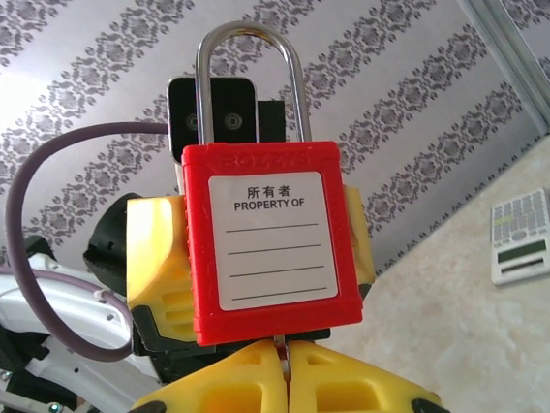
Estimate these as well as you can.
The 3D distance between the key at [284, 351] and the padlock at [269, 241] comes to 0.024 m.
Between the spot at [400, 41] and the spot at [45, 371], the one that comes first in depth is the spot at [45, 371].
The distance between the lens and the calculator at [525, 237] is 0.499 m.
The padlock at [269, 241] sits 0.086 m from the camera.
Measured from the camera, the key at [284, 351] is 0.082 m away.
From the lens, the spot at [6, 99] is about 0.663 m away.
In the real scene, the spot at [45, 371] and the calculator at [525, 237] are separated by 0.604 m, point to point.
